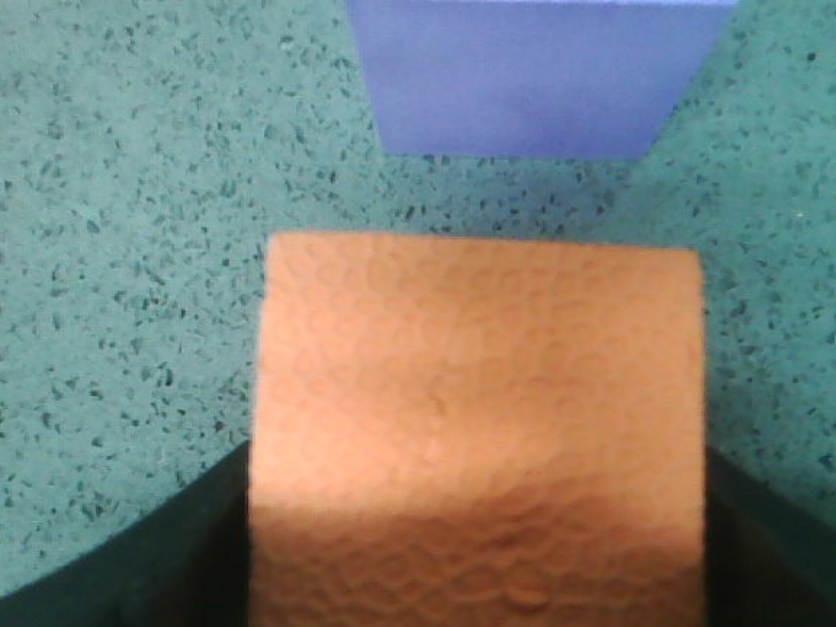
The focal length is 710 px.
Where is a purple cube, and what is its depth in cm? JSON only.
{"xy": [517, 79], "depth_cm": 13.1}
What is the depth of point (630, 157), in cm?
16.5
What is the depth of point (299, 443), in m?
0.093
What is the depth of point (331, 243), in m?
0.098
